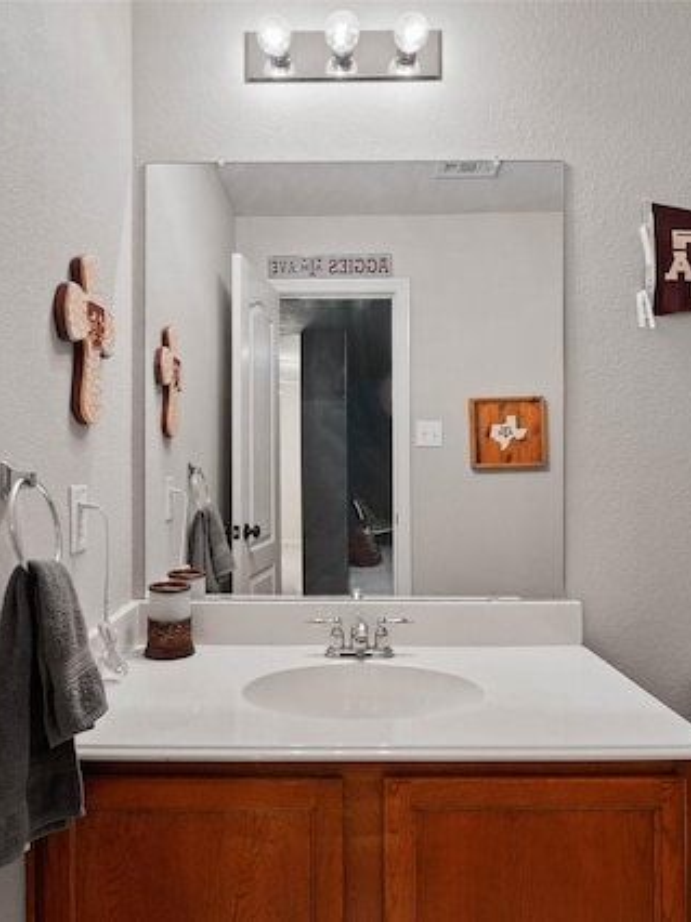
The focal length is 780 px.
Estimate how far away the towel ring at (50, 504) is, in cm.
106.0
